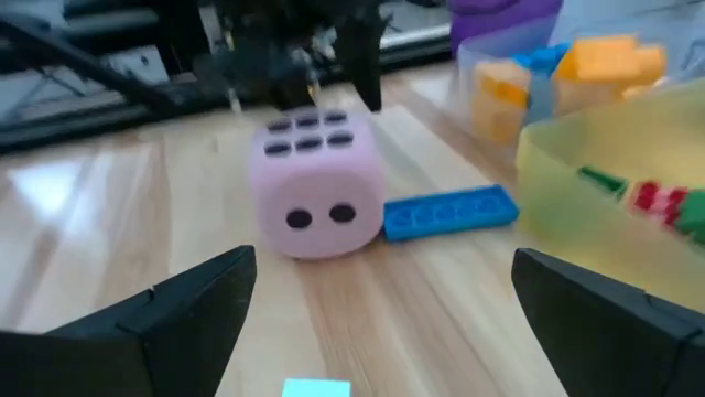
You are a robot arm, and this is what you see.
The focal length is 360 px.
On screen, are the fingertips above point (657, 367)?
yes
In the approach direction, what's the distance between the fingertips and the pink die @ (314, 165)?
10.5 cm
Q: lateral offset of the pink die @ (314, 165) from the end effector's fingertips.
left 3.4 cm
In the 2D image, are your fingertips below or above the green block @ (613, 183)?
below
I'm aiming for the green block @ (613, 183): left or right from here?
right
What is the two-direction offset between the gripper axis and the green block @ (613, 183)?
right 17.2 cm, down 2.1 cm
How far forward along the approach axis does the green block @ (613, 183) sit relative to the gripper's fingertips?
14.4 cm
